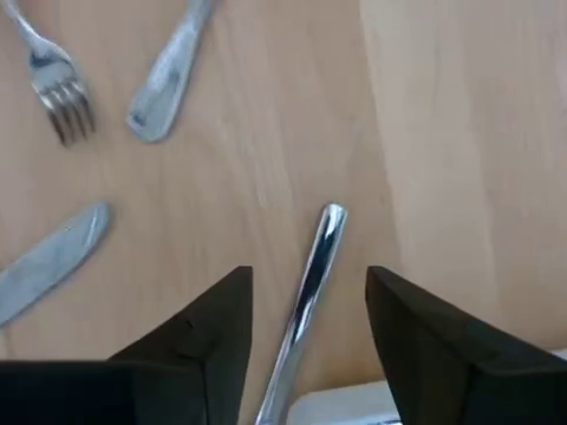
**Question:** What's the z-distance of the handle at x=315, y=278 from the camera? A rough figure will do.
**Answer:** 18 cm

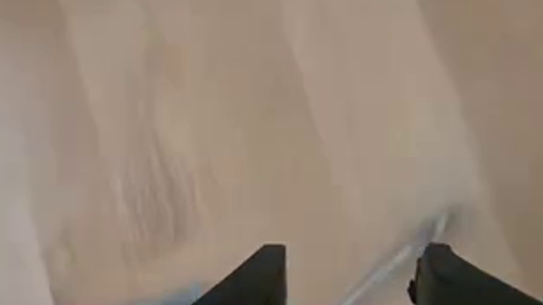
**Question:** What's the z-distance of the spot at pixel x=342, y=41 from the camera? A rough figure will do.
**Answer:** 20 cm

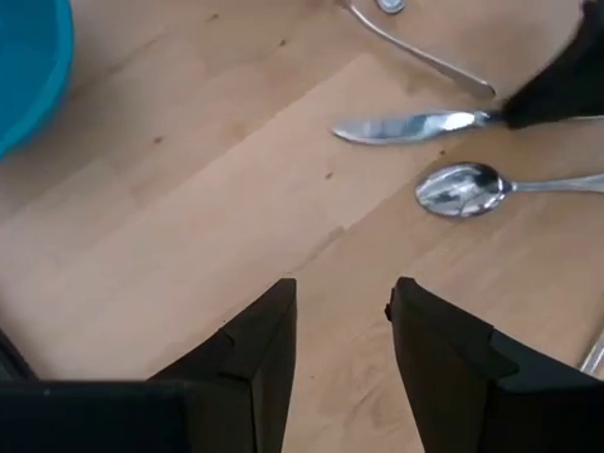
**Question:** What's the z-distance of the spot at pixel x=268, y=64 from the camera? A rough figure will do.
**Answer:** 29 cm

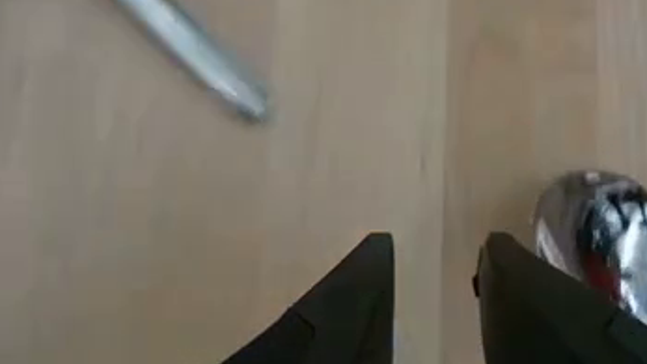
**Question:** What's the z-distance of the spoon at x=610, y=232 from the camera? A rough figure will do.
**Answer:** 14 cm

